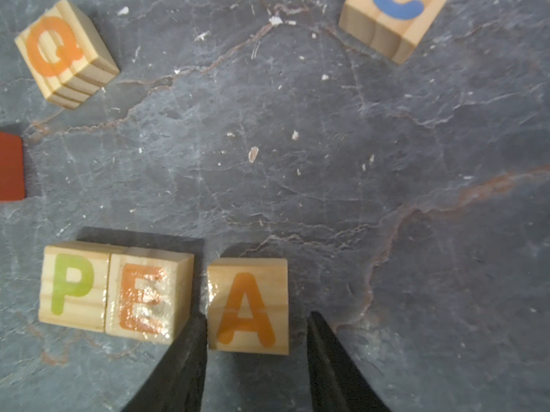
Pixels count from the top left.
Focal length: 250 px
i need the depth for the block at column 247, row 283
9.2 cm
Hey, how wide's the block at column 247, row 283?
3.0 cm
